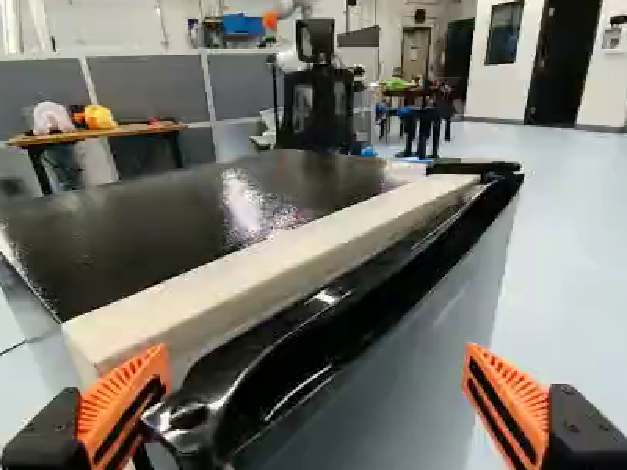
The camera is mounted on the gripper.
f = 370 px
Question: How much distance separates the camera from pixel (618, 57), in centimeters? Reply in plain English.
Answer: The estimated depth of pixel (618, 57) from the camera is 560 centimeters.

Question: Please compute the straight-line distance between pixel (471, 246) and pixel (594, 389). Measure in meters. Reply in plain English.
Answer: Measured in 3D, the distance from pixel (471, 246) to pixel (594, 389) is 1.22 meters.

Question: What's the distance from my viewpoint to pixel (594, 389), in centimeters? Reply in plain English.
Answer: From where the picture was taken, pixel (594, 389) is about 115 centimeters away.

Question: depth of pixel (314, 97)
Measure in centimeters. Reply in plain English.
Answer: Pixel (314, 97) lies at roughly 188 centimeters from the camera.

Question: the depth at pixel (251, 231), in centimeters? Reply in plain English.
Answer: Seen from the camera, pixel (251, 231) lies at a depth of 29 centimeters.

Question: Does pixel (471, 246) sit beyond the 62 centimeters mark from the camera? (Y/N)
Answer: N

